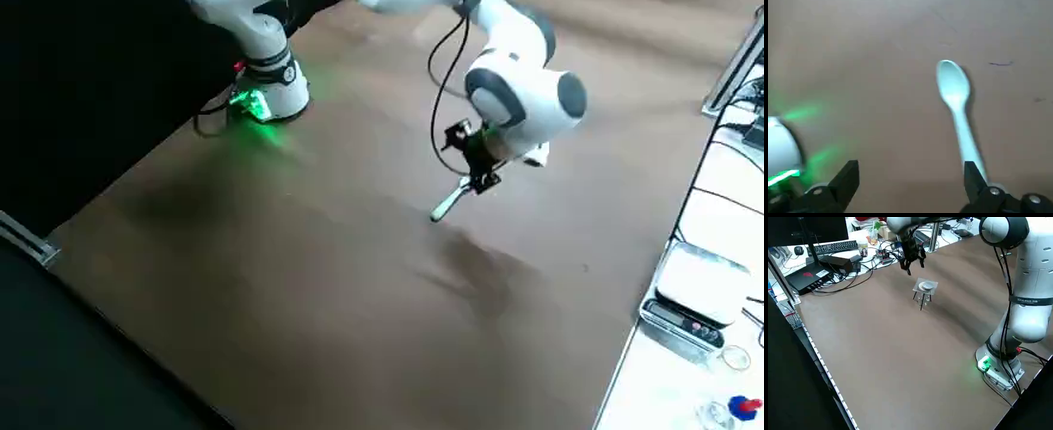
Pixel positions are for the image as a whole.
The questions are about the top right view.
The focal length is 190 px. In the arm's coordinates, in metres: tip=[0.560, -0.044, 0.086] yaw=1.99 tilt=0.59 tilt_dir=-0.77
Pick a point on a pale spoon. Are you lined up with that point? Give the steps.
Pale spoon: at (956, 102)
Going straight down, the gripper lands at: (954, 124)
Error right in the picture ≈ 0.004 m
Error up in the picture ≈ 0.030 m
Picture right, in the arm's axes = (cos(yaw), sin(yaw)) = (cos(1.99), sin(1.99)) = (-0.407, 0.913)
Picture up, in the arm's axes = (-sin(yaw), cos(yaw)) = (-0.913, -0.407)
Move = error right × picture right + error up × picture up = 0.004 × (-0.407, 0.913) + 0.030 × (-0.913, -0.407) = (-0.029, -0.009) m
New position = tip + move = (0.560, -0.044) + (-0.029, -0.009) = (0.531, -0.053) m
Distance to move = √((-0.029)² + (-0.009)²) = 0.030 m
Lined up (within 0.02 m)? 0.030 ≥ 0.02, so no
